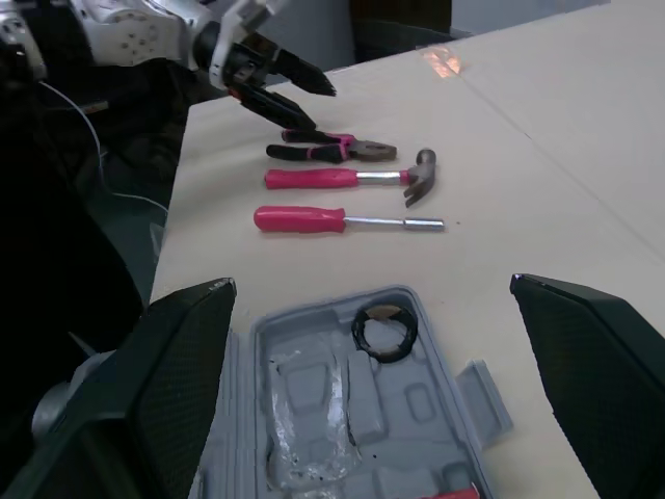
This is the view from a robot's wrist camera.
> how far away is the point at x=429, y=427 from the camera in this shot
Around 23.7 centimeters.
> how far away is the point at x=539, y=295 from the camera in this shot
Around 9.0 centimeters.
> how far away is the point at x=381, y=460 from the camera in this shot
Around 22.9 centimeters.
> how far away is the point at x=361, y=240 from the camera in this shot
Around 38.6 centimeters.
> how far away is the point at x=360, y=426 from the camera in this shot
Around 24.5 centimeters.
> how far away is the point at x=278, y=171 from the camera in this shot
Around 45.3 centimeters.
